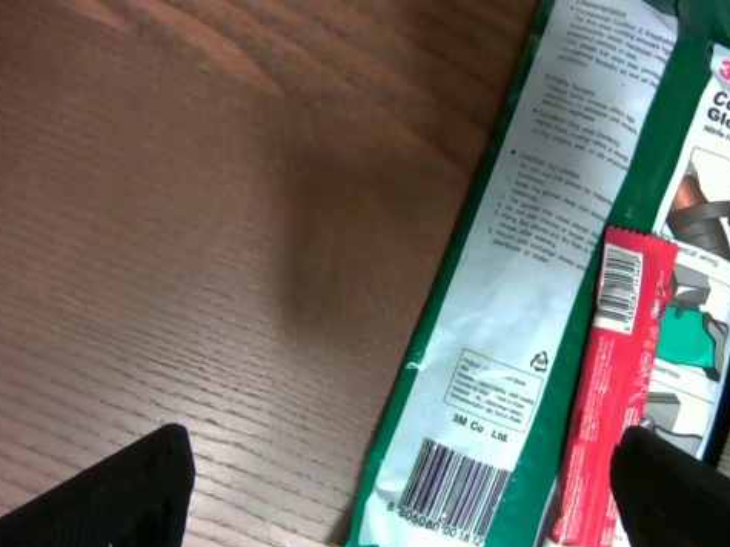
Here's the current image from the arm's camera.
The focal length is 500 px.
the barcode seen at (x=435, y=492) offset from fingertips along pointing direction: 6.4cm.
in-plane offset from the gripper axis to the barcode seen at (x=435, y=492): Right by 1.5cm, down by 8.6cm.
